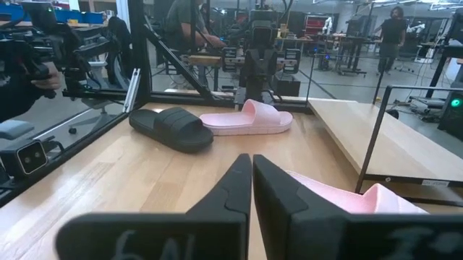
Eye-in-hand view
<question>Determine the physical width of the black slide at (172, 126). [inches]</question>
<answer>3.4</answer>
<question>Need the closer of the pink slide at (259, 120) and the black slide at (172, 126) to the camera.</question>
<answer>black slide</answer>
